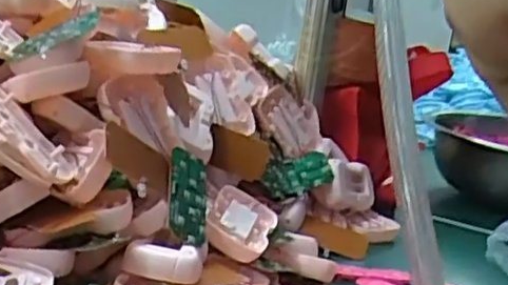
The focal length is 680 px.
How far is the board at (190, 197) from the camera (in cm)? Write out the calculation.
Edge pixels: (186, 149), (183, 244)
True size ≈ 7.0 cm
Size in the image = √((186 − 183)² + (244 − 149)²) = 95 px
Depth = focal length × true size / size in the image = 680 × 7.0 / 95 = 50.1 cm
